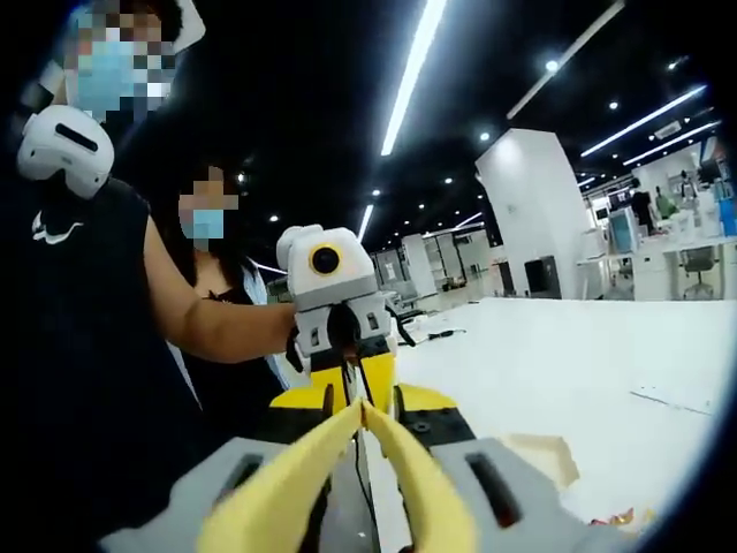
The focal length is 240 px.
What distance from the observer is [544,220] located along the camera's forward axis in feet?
7.40

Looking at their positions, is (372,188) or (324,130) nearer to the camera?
(324,130)

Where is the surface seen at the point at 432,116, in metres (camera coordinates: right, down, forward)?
(0.777, -1.859, 2.254)

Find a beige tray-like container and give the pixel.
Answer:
(541, 452)

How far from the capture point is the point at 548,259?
7.178 feet

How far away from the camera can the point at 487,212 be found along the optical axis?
3452mm

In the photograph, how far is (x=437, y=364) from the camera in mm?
895

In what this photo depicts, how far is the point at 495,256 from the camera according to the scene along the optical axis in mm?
4101

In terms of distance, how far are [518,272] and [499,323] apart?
2333mm

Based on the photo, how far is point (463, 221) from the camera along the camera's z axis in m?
5.45

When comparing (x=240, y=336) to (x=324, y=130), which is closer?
(x=240, y=336)

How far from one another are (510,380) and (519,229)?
2876 mm

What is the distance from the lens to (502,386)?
561mm

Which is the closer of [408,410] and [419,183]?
[408,410]

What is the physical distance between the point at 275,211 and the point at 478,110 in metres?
3.35

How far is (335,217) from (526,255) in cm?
333.2

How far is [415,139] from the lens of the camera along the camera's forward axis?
8.752 feet

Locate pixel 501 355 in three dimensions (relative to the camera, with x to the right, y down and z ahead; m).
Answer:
(0.501, 0.281, 0.756)
